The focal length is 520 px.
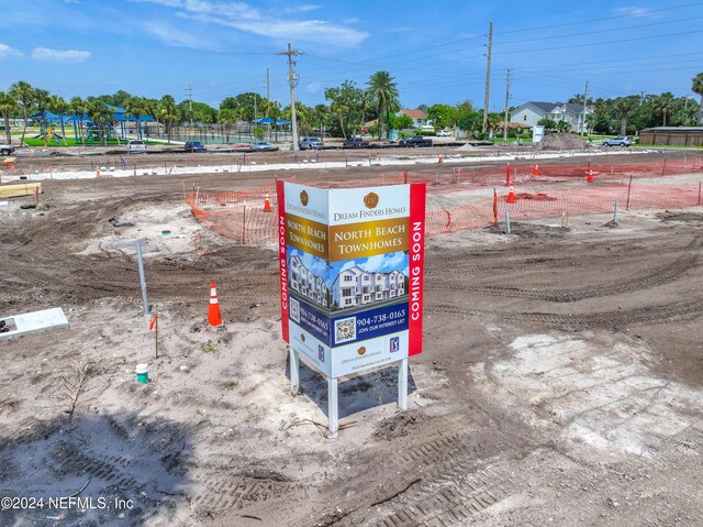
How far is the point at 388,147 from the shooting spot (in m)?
73.1

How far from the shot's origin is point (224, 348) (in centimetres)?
927

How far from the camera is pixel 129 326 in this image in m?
10.2

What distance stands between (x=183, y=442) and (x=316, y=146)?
214 feet

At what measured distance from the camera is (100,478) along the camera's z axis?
5926mm

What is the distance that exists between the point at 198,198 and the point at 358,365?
2071cm

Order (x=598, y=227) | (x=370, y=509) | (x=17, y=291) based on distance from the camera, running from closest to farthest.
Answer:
(x=370, y=509) → (x=17, y=291) → (x=598, y=227)

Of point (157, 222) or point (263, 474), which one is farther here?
point (157, 222)

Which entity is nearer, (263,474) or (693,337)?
(263,474)

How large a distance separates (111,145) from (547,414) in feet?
235

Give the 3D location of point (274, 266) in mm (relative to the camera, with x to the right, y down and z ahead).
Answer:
(-2121, 90, 14352)

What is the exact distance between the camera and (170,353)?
9.00 metres

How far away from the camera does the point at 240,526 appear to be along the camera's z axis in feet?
17.3

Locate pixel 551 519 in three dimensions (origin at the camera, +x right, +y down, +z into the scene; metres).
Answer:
(2.04, 2.60, 5.32)

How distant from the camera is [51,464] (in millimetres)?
6145

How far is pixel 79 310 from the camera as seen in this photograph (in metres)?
11.1

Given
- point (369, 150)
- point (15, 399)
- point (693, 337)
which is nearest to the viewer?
point (15, 399)

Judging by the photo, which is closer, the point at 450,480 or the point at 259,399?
the point at 450,480

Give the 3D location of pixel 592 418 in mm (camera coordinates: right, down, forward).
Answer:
(3270, 2101, 7105)

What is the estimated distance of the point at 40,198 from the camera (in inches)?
1003

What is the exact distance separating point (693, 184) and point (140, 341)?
33979 millimetres

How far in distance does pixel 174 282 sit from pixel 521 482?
9.79 meters

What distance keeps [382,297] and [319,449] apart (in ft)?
6.60
